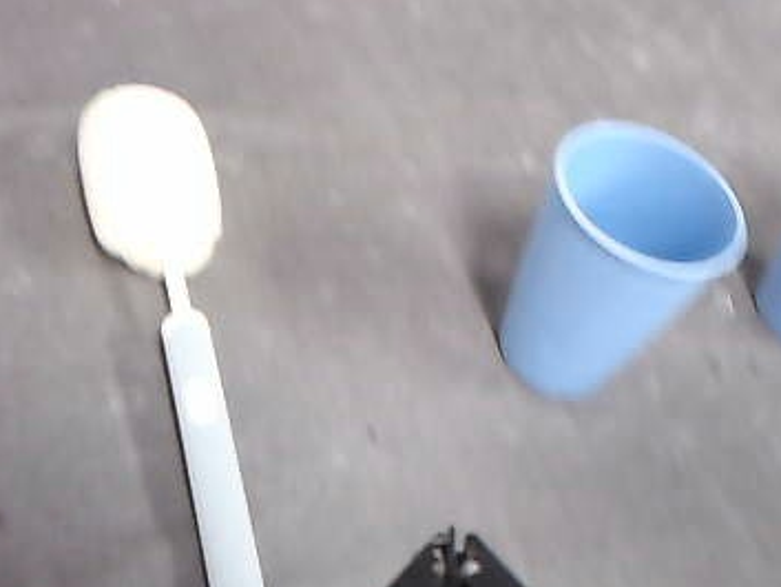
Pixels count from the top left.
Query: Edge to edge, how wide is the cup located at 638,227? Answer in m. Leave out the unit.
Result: 0.073
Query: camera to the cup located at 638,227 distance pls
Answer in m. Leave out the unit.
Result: 0.452
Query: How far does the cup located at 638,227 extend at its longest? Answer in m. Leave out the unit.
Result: 0.116
